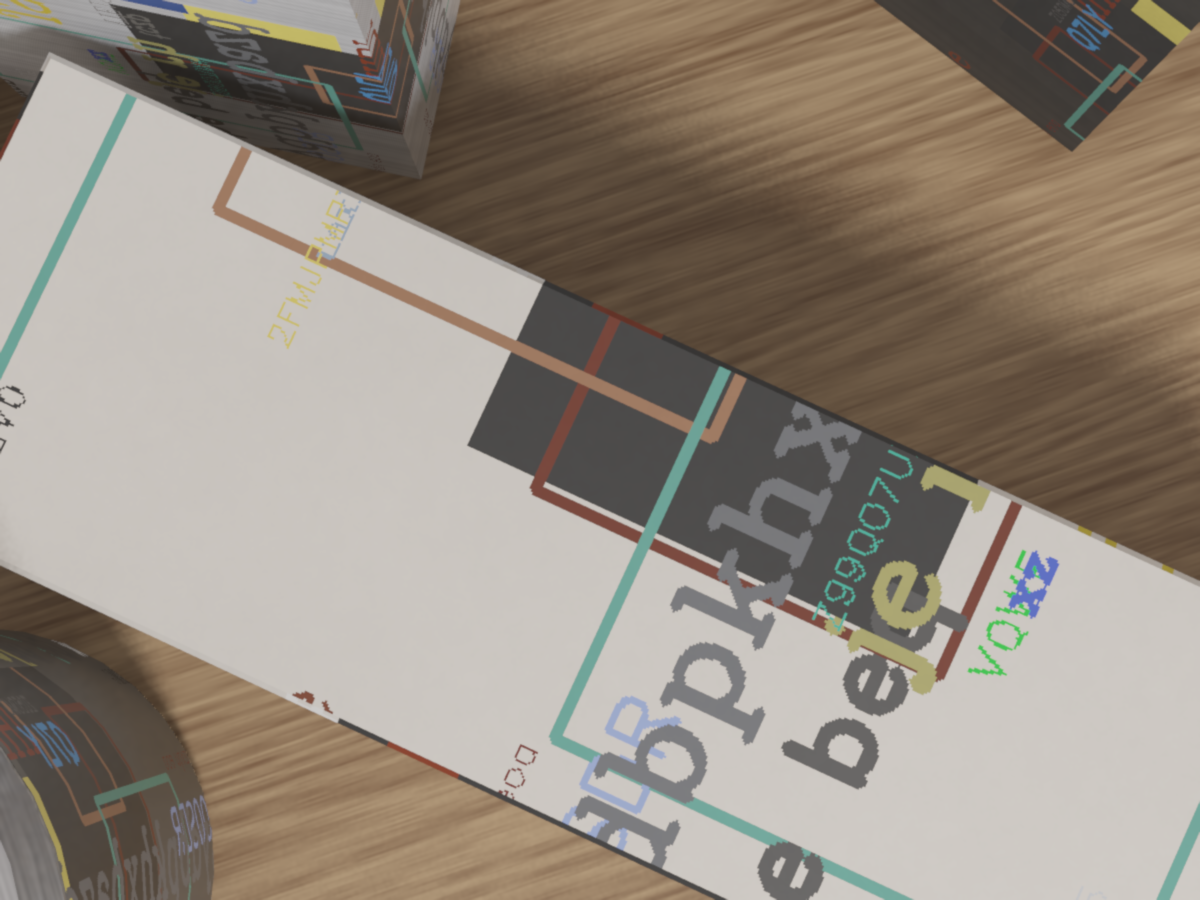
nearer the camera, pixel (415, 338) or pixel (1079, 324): Pixel (415, 338)
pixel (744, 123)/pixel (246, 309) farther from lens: Pixel (744, 123)
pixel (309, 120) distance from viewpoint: 35.4 cm
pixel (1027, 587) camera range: 31.2 cm
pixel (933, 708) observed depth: 31.1 cm
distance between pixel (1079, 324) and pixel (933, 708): 9.5 cm
